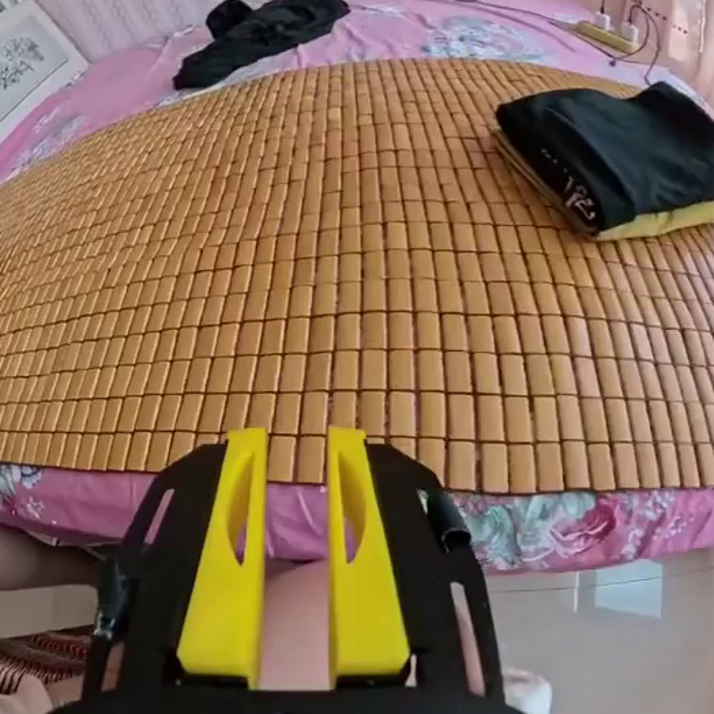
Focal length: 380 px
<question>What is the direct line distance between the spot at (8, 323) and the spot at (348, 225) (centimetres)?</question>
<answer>Straight line: 54.2 centimetres.</answer>
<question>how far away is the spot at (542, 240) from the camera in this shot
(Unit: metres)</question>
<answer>Roughly 0.399 metres from the viewpoint.</answer>
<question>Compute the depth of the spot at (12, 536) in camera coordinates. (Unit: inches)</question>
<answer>I'd estimate 16.8 inches.</answer>
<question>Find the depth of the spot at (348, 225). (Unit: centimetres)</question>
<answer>43.1 centimetres or so.</answer>
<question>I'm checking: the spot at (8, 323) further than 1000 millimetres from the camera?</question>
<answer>No.</answer>
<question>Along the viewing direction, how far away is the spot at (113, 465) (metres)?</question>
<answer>0.315 metres or so.</answer>
